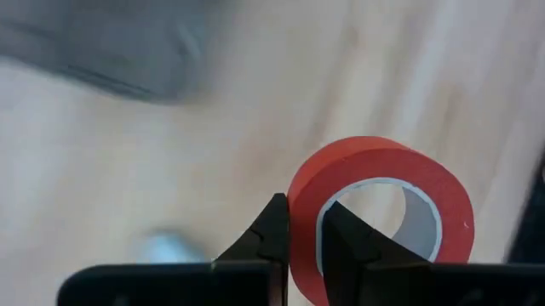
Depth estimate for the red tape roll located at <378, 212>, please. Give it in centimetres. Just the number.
24.3
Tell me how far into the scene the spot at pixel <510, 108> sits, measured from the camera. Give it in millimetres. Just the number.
254
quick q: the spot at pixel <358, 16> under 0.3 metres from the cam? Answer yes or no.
Yes
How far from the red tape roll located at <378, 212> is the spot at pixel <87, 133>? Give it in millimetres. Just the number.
242
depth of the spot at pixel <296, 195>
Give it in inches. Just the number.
3.4
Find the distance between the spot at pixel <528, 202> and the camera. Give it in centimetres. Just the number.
26.8
